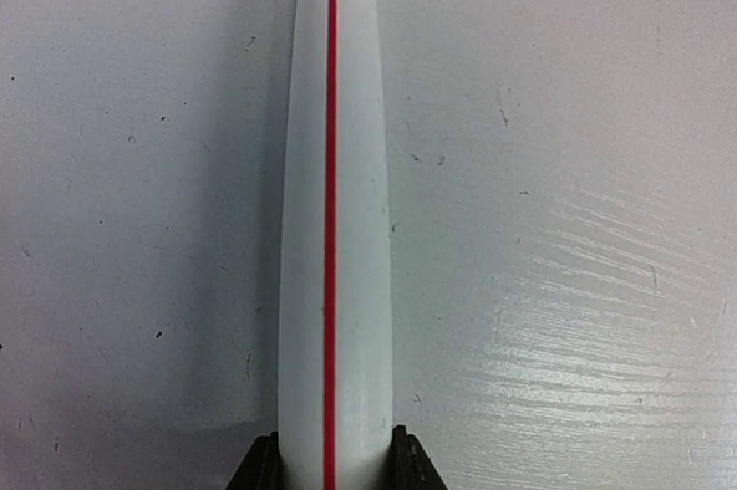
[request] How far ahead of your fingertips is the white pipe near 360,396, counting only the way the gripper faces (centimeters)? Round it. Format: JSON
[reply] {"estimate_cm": 1}
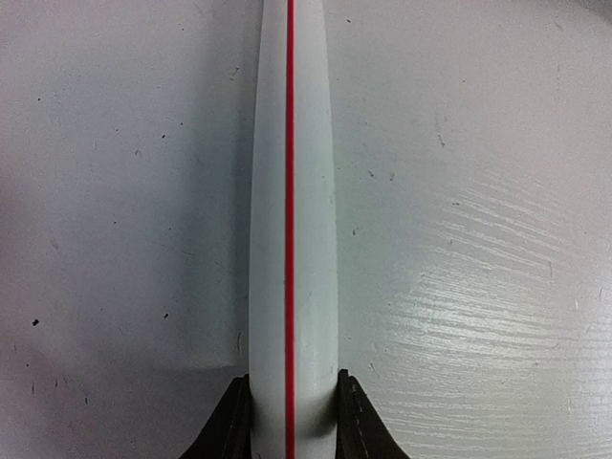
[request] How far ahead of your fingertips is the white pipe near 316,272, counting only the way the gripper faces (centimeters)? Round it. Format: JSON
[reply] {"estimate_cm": 2}
